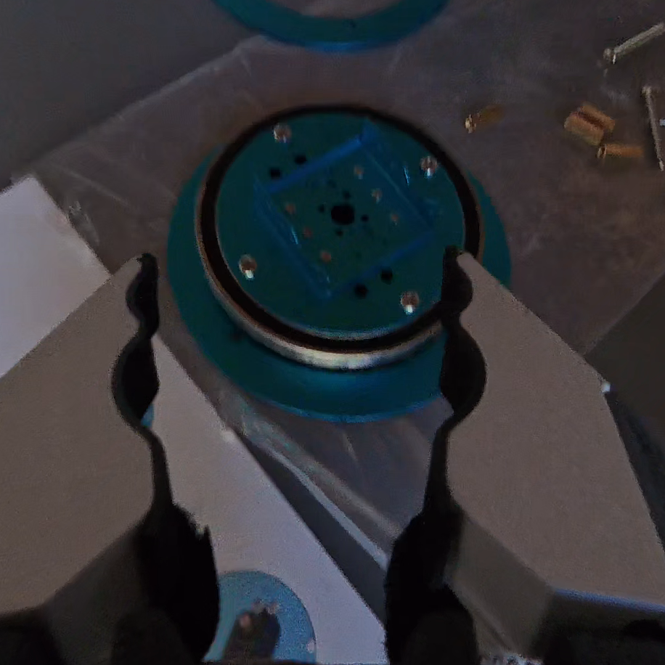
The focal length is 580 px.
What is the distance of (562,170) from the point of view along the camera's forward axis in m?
0.229

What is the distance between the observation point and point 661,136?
24.1 centimetres

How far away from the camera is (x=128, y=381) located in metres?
0.095

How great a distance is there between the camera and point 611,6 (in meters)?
0.261

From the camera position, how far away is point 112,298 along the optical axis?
0.110 metres

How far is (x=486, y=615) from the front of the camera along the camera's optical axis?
7.2cm

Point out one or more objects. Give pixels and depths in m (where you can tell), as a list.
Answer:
- clear plastic bag (590, 253)
- round blue turntable assembly (338, 231): 0.186 m
- ring (319, 30)

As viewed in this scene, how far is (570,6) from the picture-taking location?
25.9cm

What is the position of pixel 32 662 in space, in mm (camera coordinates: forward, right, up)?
(58, -30, -33)

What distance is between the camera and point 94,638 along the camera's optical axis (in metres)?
0.067
